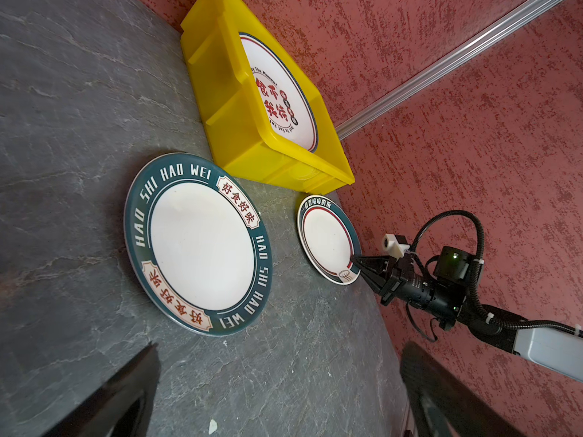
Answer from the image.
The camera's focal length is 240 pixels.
Looking at this photo, what's the depth of the spot at (x=425, y=213)?
Answer:
Approximately 74.3 cm
Who's closer to the camera, the spot at (x=2, y=217) or the spot at (x=359, y=70)?
Answer:
The spot at (x=2, y=217)
What is the distance between the camera and the spot at (x=4, y=132)?
Answer:
Approximately 15.6 cm
